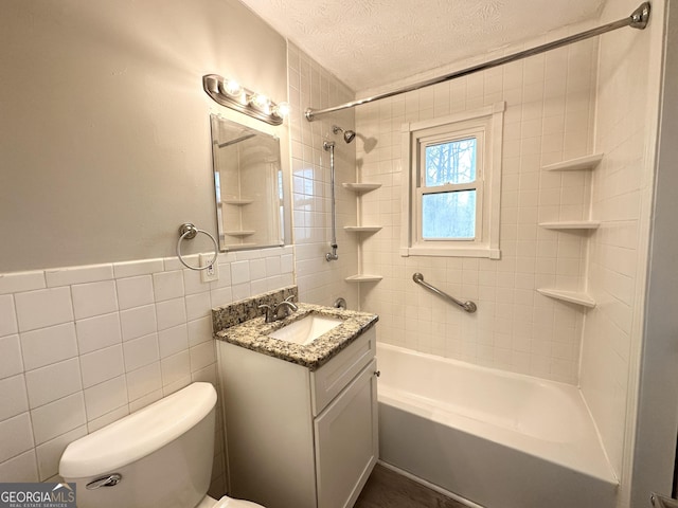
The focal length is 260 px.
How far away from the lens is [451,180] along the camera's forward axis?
1.96 metres

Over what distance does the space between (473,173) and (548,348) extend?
1.26 meters

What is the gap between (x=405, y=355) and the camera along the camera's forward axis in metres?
2.17

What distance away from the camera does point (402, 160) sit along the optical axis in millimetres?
2055

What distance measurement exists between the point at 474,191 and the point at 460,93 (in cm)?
67

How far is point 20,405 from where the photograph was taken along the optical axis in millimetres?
703

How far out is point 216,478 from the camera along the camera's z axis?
121 cm

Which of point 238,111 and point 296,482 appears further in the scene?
point 238,111

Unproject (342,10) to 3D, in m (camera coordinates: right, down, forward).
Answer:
(0.02, -1.22, 1.32)

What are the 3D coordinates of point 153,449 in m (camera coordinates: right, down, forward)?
(-0.54, 0.57, 0.77)

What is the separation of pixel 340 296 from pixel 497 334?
1.15 metres

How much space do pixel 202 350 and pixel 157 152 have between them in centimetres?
81

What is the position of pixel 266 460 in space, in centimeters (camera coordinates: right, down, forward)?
(-30, 86, 110)

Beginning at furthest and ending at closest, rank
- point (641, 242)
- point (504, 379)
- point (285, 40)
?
point (504, 379)
point (285, 40)
point (641, 242)

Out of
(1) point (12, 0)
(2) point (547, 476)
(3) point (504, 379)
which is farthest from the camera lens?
(3) point (504, 379)

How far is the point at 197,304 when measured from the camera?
3.64 ft

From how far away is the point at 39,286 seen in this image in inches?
28.5

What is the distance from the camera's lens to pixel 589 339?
4.90ft

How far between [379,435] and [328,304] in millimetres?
871

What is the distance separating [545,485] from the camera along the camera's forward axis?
3.85ft

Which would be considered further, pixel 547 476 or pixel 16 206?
pixel 547 476

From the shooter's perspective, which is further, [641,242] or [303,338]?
[303,338]

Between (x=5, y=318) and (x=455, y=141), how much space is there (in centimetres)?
233
